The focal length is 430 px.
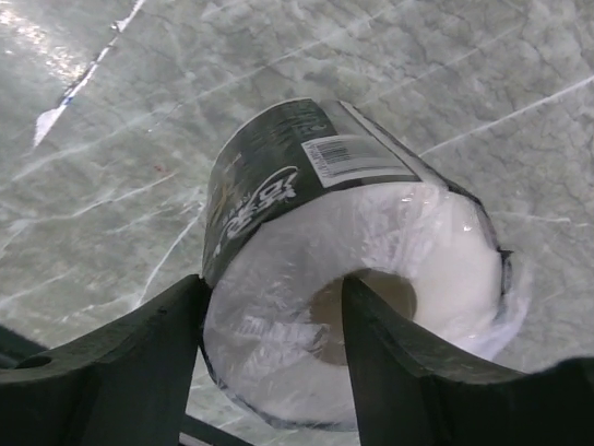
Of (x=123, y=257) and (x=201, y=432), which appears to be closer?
(x=123, y=257)

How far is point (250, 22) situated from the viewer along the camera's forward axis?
0.19m

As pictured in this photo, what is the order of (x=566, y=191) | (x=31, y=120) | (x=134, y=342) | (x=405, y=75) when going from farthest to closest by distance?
1. (x=566, y=191)
2. (x=405, y=75)
3. (x=31, y=120)
4. (x=134, y=342)

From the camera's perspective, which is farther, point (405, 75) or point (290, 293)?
point (405, 75)

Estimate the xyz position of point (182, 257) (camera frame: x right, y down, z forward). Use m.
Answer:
(-0.062, 0.019, 0.232)

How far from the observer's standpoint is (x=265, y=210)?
121mm

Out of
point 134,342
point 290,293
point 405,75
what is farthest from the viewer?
point 405,75

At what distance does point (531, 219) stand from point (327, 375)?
187 mm

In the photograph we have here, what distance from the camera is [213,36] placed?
0.613 ft

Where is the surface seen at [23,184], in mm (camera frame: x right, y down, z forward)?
(-130, -18, 199)

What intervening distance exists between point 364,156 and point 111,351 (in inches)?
3.40

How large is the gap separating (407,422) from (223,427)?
270 mm

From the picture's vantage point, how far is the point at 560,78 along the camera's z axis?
0.23 metres

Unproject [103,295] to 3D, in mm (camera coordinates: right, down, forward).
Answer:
(-108, 40, 234)

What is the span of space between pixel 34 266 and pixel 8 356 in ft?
0.22

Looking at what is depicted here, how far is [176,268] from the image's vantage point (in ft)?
0.77

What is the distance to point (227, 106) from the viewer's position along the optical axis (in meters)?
0.20

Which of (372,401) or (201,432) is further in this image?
(201,432)

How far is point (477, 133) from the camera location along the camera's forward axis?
0.23 m

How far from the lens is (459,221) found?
0.12 meters

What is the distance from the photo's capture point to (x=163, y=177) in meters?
0.21

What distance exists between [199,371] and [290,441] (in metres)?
0.10

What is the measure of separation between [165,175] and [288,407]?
12.5 cm
